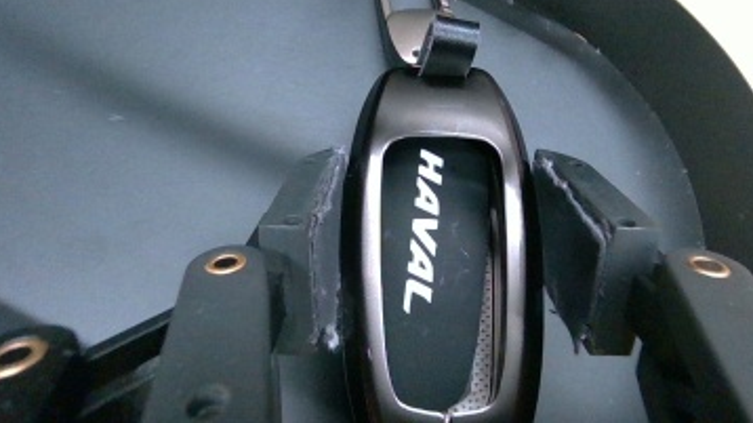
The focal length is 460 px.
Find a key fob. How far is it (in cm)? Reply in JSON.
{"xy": [440, 259], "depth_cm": 8.6}
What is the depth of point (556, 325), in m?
0.111
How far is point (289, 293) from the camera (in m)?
0.071
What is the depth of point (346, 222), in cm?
9.0
